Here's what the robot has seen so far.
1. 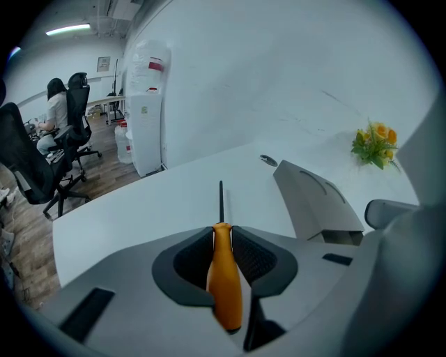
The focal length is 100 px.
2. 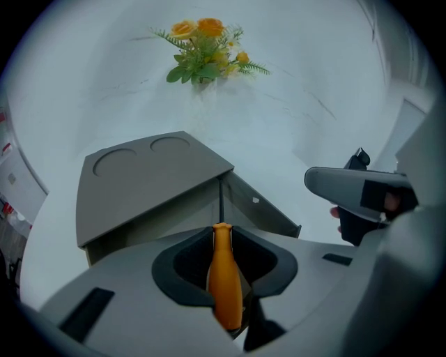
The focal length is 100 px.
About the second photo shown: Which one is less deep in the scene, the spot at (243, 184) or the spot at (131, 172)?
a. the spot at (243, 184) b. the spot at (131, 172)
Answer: b
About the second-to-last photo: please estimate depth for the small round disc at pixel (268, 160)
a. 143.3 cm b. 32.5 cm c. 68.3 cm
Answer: b
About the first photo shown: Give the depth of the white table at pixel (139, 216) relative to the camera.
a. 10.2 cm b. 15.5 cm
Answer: a
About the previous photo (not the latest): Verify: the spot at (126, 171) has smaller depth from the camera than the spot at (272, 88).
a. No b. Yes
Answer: a
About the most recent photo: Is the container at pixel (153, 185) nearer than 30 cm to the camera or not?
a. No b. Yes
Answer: b
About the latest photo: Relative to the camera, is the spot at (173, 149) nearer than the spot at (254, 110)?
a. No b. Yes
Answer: b
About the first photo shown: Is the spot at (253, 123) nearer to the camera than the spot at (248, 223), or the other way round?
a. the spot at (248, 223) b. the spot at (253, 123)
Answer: a
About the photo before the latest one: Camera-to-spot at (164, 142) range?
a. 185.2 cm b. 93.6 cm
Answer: b
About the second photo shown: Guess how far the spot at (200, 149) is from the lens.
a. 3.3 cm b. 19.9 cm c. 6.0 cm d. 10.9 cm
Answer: b
